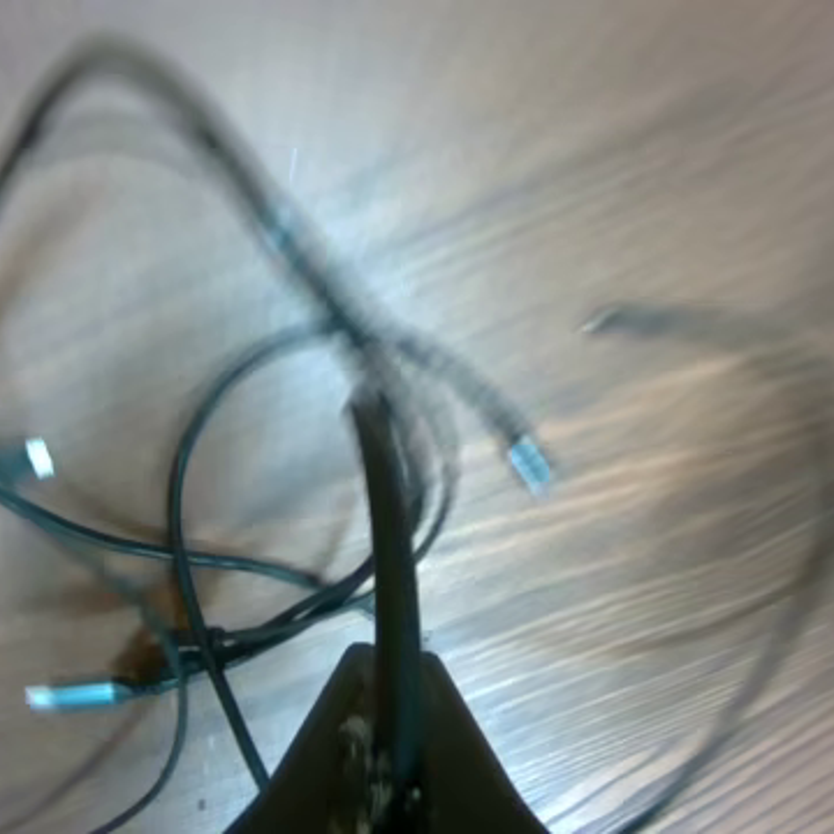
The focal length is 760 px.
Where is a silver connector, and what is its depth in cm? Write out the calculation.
Pixel: (93, 693)
Opposite edges: (26, 700), (130, 692)
Span in pixels = sqrt((130 - 26)^2 + (700 - 692)^2) = 104 px
Actual span ≈ 3.8 cm
Depth = focal length * actual span / span in pixels = 760 * 3.8 / 104 = 27.8 cm
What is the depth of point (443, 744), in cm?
6.7
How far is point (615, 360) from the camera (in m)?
0.331
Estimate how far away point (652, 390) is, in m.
0.336
